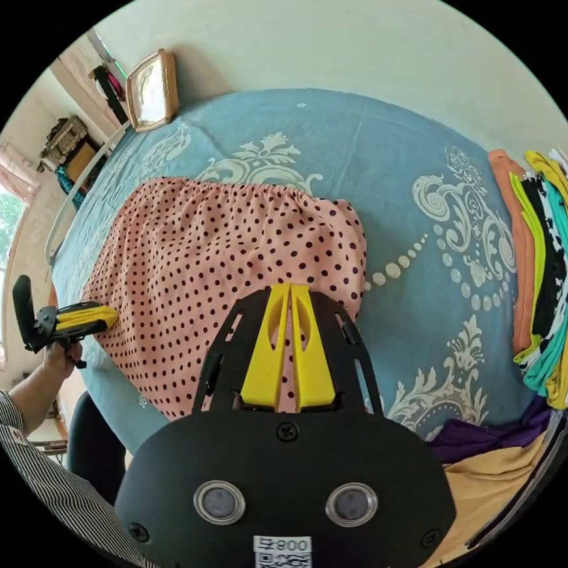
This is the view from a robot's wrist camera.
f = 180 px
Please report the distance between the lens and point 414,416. 13.7 centimeters.
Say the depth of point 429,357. 15.3 centimeters.
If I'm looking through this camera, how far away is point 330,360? 7.1 centimeters.
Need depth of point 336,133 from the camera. 26.5 centimeters.
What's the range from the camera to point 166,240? 24.9 centimeters.
